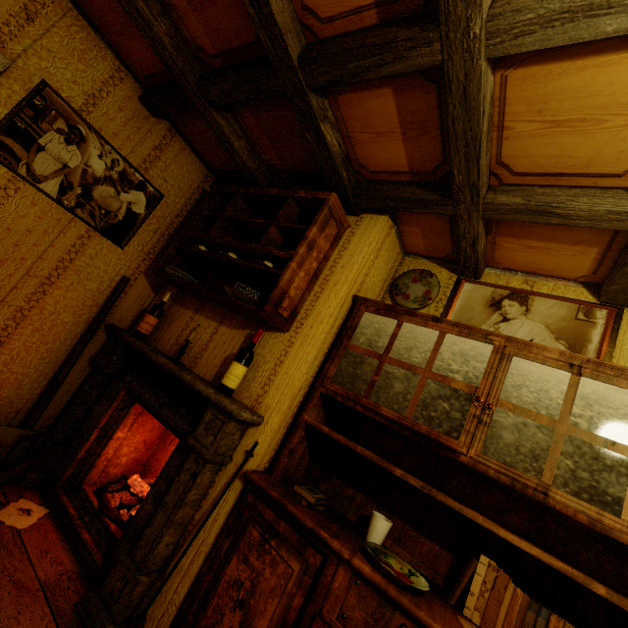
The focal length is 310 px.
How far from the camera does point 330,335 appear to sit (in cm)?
206

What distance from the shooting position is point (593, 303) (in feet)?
6.42

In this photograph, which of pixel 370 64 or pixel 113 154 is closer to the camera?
pixel 370 64

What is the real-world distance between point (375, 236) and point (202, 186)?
1.86 metres

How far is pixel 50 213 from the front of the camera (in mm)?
2201

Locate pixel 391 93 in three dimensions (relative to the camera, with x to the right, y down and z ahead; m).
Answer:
(0.38, -1.10, 1.57)

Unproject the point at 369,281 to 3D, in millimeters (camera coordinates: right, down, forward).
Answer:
(407, -241, 2305)

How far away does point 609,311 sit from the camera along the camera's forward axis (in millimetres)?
1893

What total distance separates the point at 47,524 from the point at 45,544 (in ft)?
0.61

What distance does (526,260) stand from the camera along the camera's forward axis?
6.94ft

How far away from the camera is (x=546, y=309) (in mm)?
2051

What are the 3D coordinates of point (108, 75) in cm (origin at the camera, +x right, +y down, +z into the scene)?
(-147, -171, 225)

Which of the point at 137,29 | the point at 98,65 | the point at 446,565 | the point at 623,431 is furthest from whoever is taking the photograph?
the point at 98,65

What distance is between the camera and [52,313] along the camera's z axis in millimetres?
2363

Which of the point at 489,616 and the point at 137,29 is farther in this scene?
the point at 137,29

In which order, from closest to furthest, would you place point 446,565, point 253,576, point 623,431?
point 623,431 < point 253,576 < point 446,565

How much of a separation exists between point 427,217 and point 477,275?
22.5 inches

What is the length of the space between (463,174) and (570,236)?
2.51 ft

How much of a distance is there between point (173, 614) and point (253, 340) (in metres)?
1.45

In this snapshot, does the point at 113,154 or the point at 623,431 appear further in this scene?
the point at 113,154

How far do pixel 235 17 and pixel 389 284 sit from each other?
1.94 m

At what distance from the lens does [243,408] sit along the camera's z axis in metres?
1.78

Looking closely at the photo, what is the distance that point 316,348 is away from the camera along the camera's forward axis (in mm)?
1978
